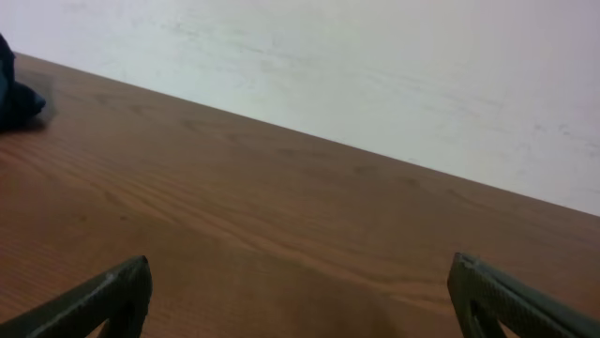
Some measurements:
depth to the surface at (276, 58) (meters)	0.576
the surface at (337, 54) depth from viewpoint (meters)	0.547
the surface at (101, 88) observed depth (meters)	0.639
farther one between the surface at (341, 247) and the surface at (278, 43)	surface at (278, 43)
real distance the surface at (276, 58) to the surface at (434, 253) (meters)	0.427
distance from camera to the surface at (434, 253) (meters)	0.380
measured depth of the surface at (317, 160) (meters)	0.542
